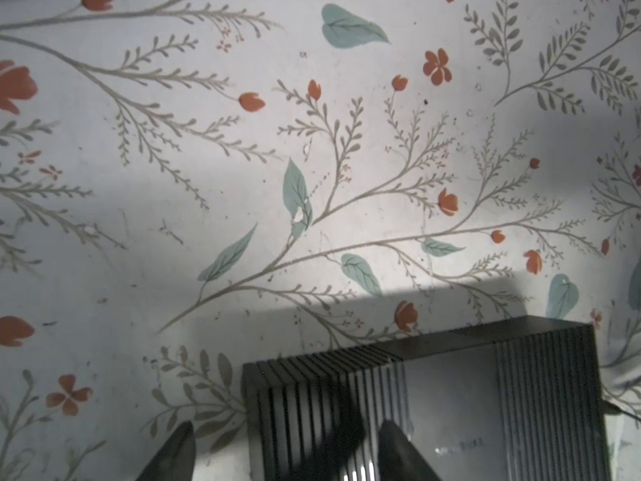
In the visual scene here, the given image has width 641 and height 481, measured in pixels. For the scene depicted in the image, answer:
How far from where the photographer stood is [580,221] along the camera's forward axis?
0.613ft

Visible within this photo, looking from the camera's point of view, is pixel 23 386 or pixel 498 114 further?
pixel 498 114

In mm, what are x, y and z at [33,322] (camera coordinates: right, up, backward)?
(-92, -24, -92)

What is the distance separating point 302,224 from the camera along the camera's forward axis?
0.129m

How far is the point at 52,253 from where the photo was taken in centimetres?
9.6

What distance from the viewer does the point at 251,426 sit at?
0.104 meters

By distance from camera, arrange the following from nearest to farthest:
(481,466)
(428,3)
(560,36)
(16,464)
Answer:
(16,464)
(481,466)
(428,3)
(560,36)

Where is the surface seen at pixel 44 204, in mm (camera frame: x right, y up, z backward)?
(-91, 11, -97)

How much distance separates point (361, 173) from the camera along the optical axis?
0.142m

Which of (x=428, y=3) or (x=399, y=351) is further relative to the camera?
(x=428, y=3)

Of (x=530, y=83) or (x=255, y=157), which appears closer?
(x=255, y=157)

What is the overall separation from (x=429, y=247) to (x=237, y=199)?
87 millimetres

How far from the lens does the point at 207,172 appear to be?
0.118 m

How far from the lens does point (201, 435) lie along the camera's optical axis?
4.23 inches

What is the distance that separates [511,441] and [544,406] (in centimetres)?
1.9

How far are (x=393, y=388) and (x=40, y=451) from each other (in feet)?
0.376

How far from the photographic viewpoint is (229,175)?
0.121 meters

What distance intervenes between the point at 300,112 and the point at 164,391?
112mm

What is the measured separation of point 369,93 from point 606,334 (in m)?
0.173

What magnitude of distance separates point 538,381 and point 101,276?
16.3 centimetres

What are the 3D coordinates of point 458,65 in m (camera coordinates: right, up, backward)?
(0.065, 0.078, -0.167)

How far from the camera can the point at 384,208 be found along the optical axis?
0.144 meters

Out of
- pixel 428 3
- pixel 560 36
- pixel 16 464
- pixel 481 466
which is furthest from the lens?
pixel 560 36
